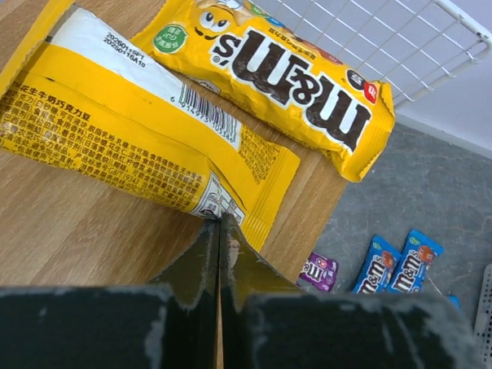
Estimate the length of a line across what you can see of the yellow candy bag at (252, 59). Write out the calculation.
Real size ≈ 13.2 cm
Endpoints: (164, 5), (386, 143)
Apparent size = √((386 − 164)² + (143 − 5)²) = 261 px
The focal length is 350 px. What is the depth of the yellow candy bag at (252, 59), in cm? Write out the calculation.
Distance from the camera = focal length × real size ÷ apparent size = 350 × 13.2 ÷ 261 = 17.7 cm
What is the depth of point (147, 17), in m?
0.182
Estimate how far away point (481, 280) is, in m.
0.683
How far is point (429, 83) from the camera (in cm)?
17.4
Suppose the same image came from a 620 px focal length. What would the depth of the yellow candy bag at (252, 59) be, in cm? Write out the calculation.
Distance from the camera = focal length × real size ÷ apparent size = 620 × 13.2 ÷ 261 = 31.4 cm
